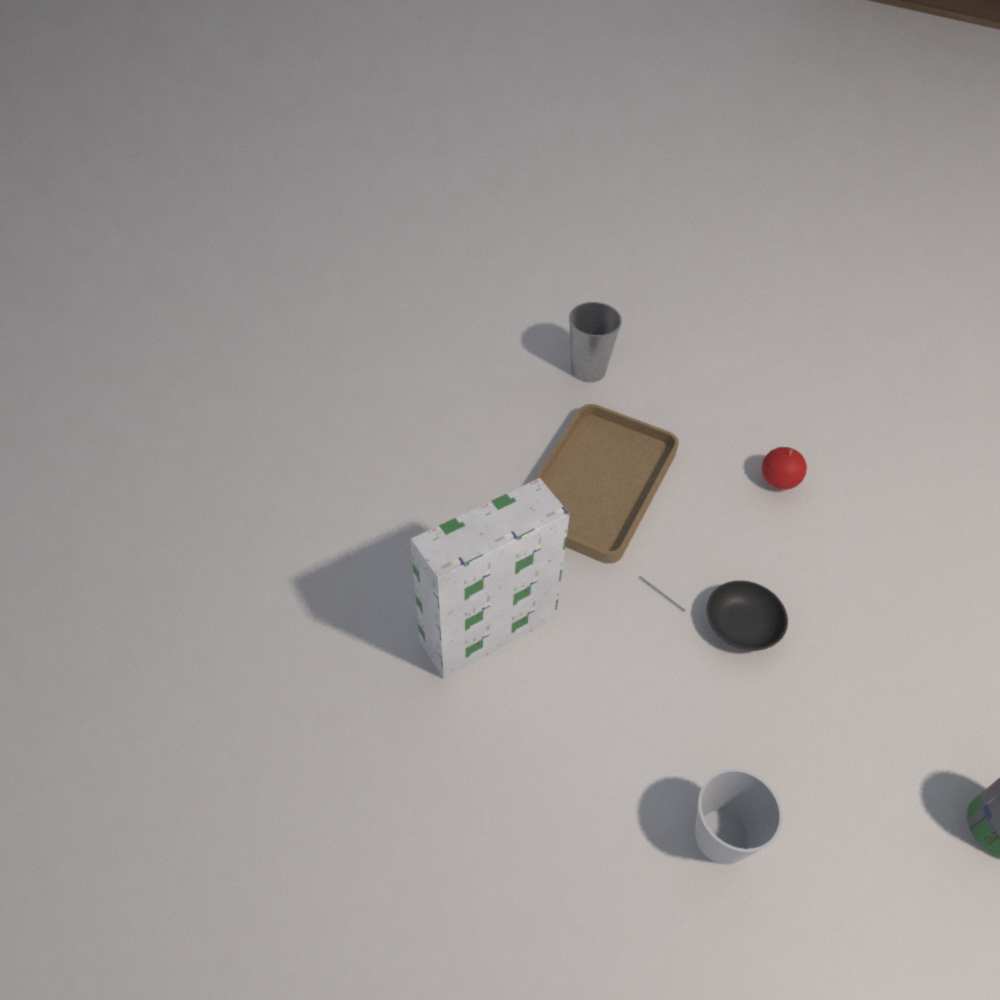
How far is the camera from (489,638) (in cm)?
106.6

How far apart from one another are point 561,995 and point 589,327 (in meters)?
0.914

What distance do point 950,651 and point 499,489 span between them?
615mm

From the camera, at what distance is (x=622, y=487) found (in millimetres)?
1264

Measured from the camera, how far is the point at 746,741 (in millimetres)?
1035

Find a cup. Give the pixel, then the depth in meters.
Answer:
(592, 347), 1.330 meters

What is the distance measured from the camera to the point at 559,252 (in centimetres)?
160.5

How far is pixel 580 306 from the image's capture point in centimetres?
135.4

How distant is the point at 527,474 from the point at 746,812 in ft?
1.770

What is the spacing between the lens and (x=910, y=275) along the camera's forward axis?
1585 mm

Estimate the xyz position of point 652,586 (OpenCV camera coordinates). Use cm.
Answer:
(19.8, 11.2, 116.1)

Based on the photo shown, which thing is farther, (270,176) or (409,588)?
(270,176)

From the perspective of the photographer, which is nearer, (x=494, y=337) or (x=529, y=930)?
(x=529, y=930)

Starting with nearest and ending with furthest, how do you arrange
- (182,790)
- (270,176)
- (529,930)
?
(529,930), (182,790), (270,176)

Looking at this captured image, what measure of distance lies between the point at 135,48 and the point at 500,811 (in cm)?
193.3

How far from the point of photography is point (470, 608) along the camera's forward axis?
3.240ft

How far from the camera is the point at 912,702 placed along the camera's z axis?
1070 millimetres

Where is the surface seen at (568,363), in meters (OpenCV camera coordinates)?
(0.109, -0.217, 1.425)
